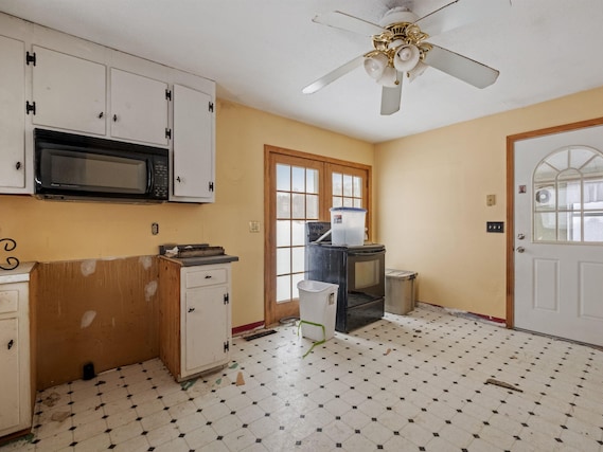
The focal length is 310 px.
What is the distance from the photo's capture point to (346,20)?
4.91ft

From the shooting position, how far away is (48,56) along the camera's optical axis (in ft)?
6.63

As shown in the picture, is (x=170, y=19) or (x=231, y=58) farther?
(x=231, y=58)

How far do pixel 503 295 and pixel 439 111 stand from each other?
84.9 inches

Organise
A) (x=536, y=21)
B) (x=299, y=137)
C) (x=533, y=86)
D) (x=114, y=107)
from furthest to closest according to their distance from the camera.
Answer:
(x=299, y=137) > (x=533, y=86) > (x=114, y=107) > (x=536, y=21)

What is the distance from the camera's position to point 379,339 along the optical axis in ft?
9.96

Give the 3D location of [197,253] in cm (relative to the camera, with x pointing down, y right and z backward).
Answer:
(22, -81, -244)

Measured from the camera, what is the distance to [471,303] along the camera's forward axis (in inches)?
141

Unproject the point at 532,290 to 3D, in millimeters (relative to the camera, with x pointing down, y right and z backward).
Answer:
(674, 2414, -3097)

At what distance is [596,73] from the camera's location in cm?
242

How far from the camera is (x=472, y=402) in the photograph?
1.94m

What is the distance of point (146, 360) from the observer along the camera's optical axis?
2.65 m

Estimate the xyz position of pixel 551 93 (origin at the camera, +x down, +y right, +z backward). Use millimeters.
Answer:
(-1253, 2369, -2800)

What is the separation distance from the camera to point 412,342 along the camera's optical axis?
9.61 ft

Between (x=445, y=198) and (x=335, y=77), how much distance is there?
2.59 m

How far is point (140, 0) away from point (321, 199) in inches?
107

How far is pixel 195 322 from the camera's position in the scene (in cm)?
229

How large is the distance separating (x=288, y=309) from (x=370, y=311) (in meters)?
0.95

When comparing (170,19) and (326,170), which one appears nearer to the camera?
(170,19)

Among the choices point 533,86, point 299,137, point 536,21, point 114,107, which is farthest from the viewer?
point 299,137

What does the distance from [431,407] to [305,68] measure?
260 centimetres

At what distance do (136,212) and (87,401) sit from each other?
1.37 metres

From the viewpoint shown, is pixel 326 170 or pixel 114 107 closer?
pixel 114 107
